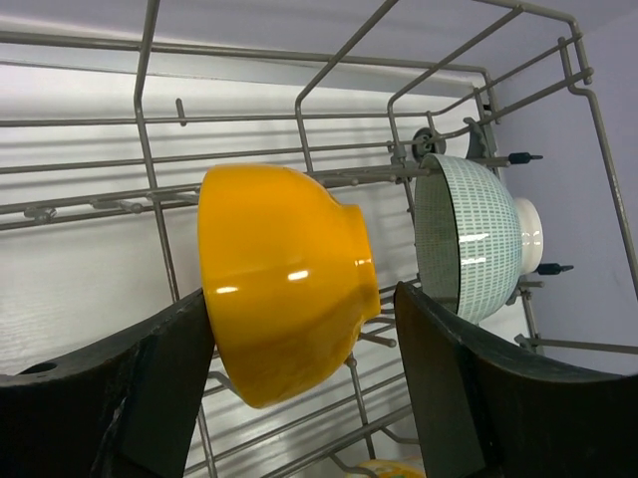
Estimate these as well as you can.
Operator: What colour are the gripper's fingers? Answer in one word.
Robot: Black
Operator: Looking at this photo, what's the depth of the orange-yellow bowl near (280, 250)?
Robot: ~144 millimetres
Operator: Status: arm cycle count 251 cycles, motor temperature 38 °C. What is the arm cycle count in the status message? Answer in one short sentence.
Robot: The arm cycle count is 251 cycles.
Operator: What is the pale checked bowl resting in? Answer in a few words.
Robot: A metal wire rack
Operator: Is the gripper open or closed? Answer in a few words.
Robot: Open, with its fingers apart
